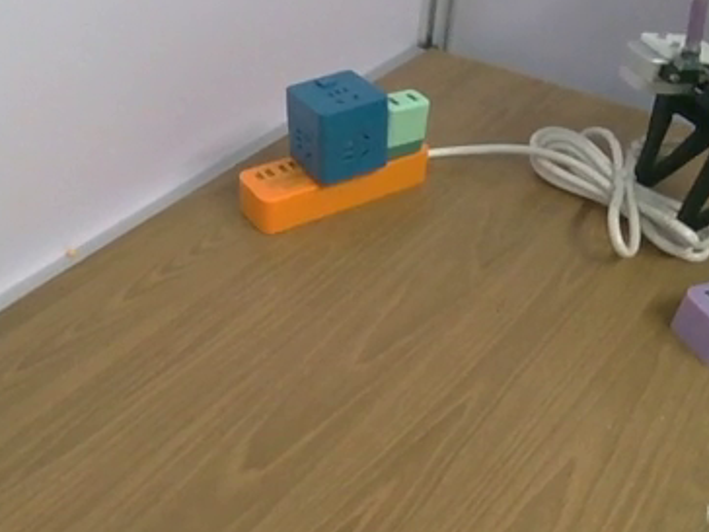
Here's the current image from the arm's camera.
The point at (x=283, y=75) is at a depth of 735 millimetres.
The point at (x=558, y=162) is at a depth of 670 millimetres.
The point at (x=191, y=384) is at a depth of 471 millimetres.
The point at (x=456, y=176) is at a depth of 678 millimetres.
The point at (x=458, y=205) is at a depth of 642 millimetres.
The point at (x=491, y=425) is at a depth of 456 millimetres.
